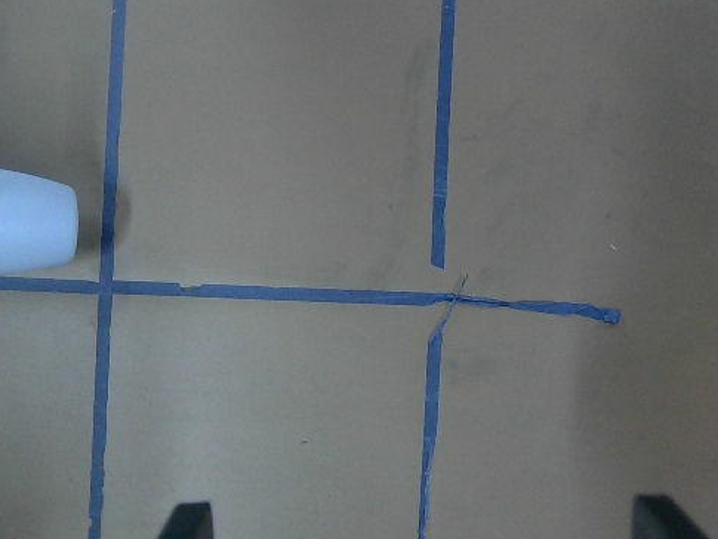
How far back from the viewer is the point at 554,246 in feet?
1.660

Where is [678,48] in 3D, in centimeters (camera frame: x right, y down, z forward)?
(23.5, -16.3, 50.3)

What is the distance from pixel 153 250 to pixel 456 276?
0.224 metres

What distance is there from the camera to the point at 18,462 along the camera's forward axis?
1.674 feet

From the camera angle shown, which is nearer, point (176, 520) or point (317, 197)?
point (176, 520)

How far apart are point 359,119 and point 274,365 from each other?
0.191 metres

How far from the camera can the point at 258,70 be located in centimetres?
50.5

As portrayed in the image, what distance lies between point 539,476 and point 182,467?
0.867ft

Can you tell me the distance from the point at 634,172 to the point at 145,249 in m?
0.364

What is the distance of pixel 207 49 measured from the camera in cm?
50.5

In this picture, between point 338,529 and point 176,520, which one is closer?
point 176,520

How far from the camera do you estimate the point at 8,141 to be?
0.507 m

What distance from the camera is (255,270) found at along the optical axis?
1.665ft

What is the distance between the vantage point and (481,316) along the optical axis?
507mm

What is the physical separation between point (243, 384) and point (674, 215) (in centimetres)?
34.1

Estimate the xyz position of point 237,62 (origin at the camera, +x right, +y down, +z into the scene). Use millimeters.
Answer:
(-89, -152, 505)

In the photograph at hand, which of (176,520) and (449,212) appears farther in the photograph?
(449,212)

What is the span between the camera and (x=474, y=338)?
0.507 metres

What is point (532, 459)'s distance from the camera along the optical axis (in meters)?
0.509

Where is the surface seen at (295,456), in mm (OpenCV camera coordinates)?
(-47, 139, 509)

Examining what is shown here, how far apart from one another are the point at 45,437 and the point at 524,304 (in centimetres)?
36.8
